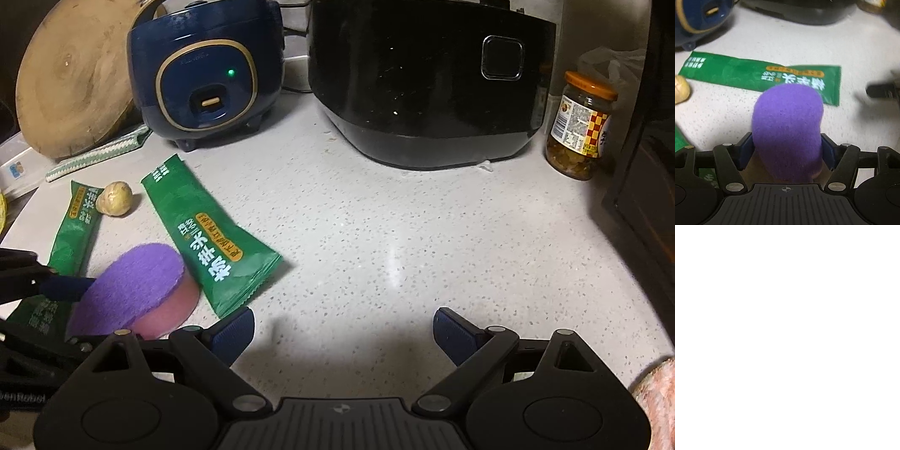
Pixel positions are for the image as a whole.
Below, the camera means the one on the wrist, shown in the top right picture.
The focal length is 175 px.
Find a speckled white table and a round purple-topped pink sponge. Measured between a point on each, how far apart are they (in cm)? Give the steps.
Speckled white table: at (831, 46), depth ≈ 29.2 cm
Round purple-topped pink sponge: at (787, 127), depth ≈ 14.3 cm
Gap in the image plane ≈ 13.8 cm
Depth gap = 29.2 - 14.3 = 14.9 cm
Total distance = sqrt(gap in the image plane^2 + depth gap^2) = sqrt(13.8^2 + 14.9^2) = 20.3 cm
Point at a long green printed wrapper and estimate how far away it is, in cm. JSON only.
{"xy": [747, 76], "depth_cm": 21.9}
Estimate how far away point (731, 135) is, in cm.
18.1
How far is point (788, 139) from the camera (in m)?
0.137
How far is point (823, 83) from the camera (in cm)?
20.7
